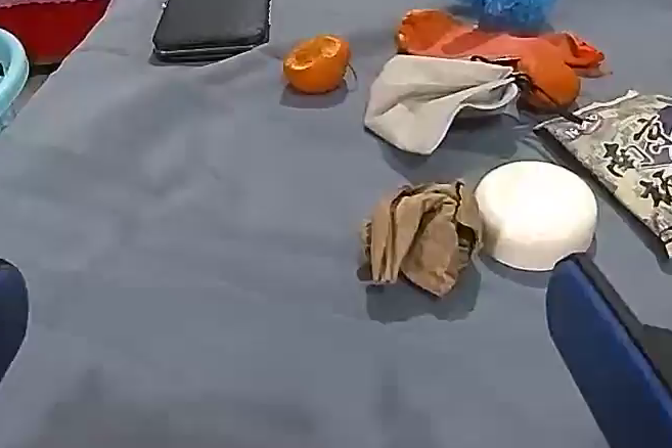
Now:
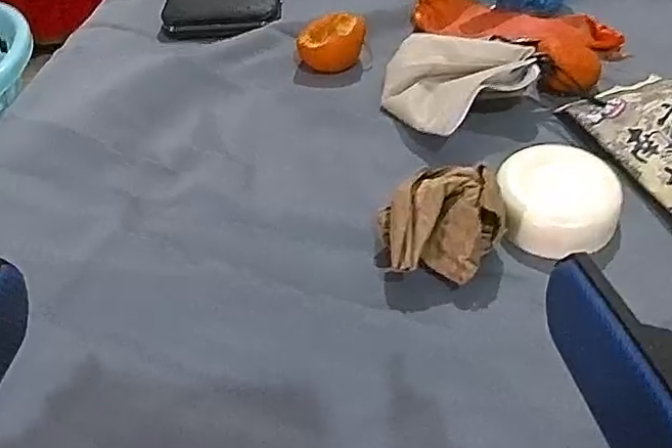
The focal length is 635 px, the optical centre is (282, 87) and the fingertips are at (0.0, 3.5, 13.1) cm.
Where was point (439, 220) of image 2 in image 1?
[417, 236]
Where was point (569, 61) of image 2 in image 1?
[547, 79]
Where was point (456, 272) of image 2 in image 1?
[435, 285]
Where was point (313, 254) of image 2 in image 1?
[300, 266]
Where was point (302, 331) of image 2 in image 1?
[288, 341]
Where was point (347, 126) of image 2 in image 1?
[332, 144]
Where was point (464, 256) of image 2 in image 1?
[443, 269]
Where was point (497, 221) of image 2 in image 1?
[474, 236]
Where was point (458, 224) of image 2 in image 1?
[436, 239]
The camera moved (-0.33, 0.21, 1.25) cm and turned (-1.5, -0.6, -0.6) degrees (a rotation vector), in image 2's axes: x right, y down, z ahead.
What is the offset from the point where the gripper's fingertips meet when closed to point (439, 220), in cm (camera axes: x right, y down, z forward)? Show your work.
In image 1: (417, 236)
Lens distortion: too large to triangulate
Estimated depth ~ 23.5 cm
Right of the camera ~ 6.0 cm
Down from the camera ~ 5.1 cm
Offset = (right, down, depth) - fingertips = (6.0, 5.1, 23.5) - (0.0, 3.5, 13.1) = (6.0, 1.6, 10.4) cm
Between the fingers? no
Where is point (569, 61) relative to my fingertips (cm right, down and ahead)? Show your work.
In image 1: (547, 79)
Lens distortion: too large to triangulate
Estimated depth ~ 32.9 cm
Right of the camera ~ 16.0 cm
Down from the camera ~ -1.5 cm
Offset = (right, down, depth) - fingertips = (16.0, -1.5, 32.9) - (0.0, 3.5, 13.1) = (16.0, -5.0, 19.8) cm
Between the fingers? no
